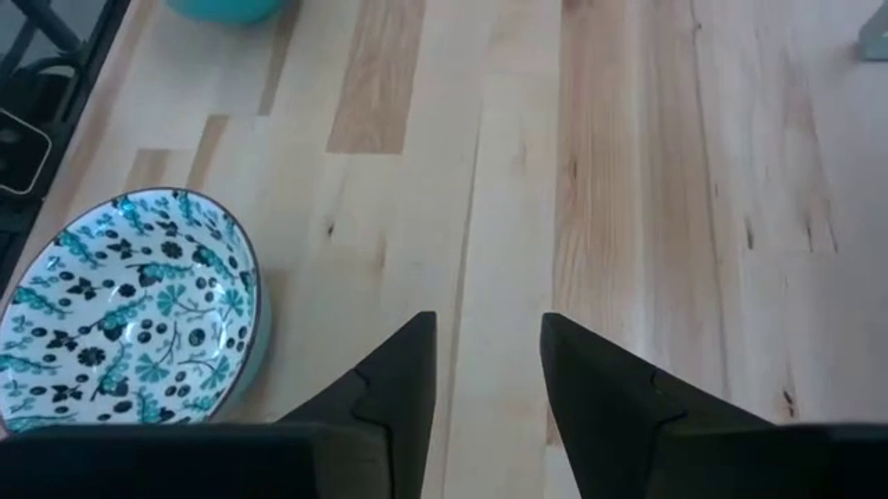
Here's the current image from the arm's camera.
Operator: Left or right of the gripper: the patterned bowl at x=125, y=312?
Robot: left
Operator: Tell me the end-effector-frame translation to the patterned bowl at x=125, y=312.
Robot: left by 175 mm, down by 53 mm, forward by 108 mm
